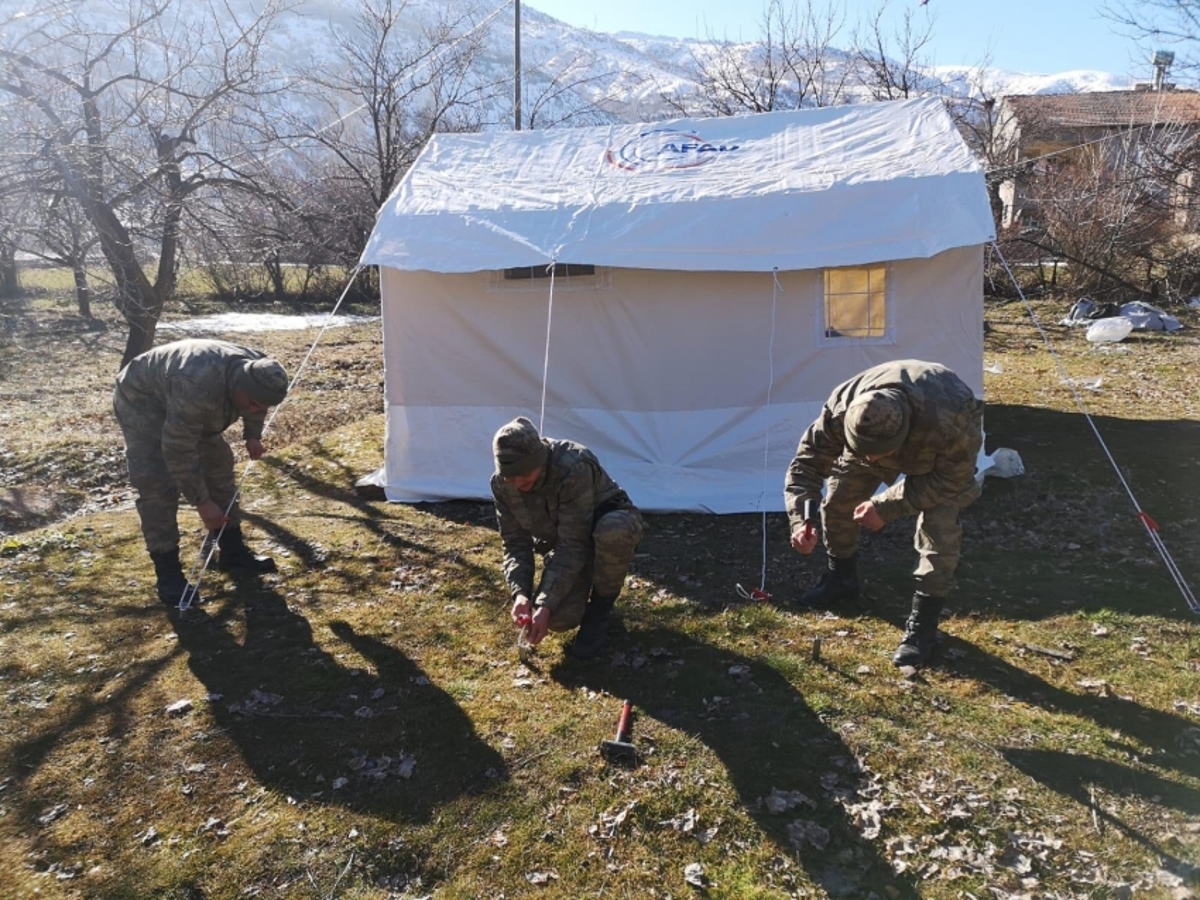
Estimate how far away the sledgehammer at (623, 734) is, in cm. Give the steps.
Edge pixels: (625, 701), (631, 765)
Real size across the view ≈ 29.2 cm
Size in the image = √((631 - 625)² + (765 - 701)²) = 64 px
Focal length ≈ 810 px
Depth = focal length × real size / size in the image = 810 × 29.2 / 64 = 369.6 cm
